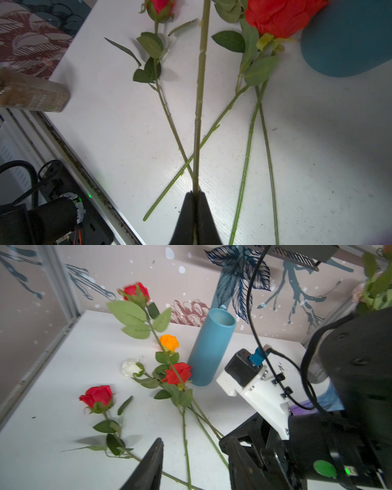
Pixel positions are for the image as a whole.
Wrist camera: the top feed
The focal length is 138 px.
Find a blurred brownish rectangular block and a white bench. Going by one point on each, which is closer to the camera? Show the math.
Blurred brownish rectangular block: pixel (34, 93), depth: about 24.7 cm
White bench: pixel (318, 169), depth: about 19.4 cm
Compare the depths: 19.4 < 24.7
Closer to the camera: white bench
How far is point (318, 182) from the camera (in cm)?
19.3
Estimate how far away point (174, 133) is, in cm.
24.0
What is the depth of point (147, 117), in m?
0.258
